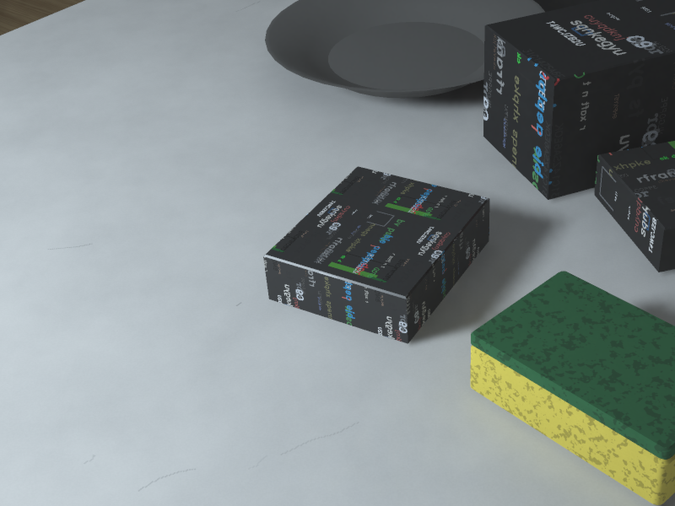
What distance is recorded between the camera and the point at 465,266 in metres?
0.520

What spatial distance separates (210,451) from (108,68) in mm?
394

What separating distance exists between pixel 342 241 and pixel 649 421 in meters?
0.175

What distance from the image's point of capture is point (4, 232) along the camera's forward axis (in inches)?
22.89

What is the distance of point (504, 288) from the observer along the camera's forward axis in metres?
0.509

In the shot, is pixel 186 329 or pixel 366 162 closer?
pixel 186 329

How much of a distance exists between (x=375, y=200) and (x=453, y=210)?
0.041 meters

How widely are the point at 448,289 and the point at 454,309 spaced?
12mm

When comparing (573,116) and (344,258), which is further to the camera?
(573,116)

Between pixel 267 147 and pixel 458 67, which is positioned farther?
pixel 458 67

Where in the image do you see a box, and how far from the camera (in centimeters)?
(379, 252), 49.4 centimeters

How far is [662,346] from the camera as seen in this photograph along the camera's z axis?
0.421 m

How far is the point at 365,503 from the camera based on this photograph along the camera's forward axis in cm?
40.6

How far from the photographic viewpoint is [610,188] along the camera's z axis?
54.6 centimetres

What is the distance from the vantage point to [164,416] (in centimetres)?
45.3

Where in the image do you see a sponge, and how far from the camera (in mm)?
[586, 379], 409 mm

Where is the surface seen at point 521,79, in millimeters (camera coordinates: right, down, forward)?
(98, -93, 560)

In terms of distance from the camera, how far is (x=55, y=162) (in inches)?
25.26

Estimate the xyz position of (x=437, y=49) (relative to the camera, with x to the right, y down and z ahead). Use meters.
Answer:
(0.069, -0.140, 0.724)
